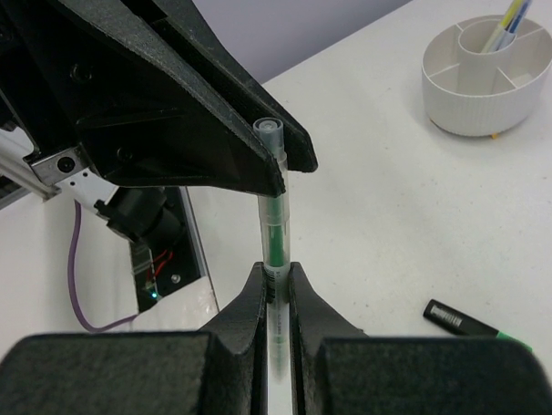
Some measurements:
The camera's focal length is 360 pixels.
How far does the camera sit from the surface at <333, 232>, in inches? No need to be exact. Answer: Roughly 20 inches.
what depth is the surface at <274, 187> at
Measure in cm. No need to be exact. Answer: Maybe 10 centimetres.
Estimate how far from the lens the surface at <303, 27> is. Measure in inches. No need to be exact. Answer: The camera is 28 inches from the surface at <303, 27>.
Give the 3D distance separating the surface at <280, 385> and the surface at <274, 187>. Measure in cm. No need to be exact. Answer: They're about 39 centimetres apart.
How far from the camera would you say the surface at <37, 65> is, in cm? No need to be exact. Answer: I'd estimate 12 centimetres.
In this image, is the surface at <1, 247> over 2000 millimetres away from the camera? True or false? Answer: False
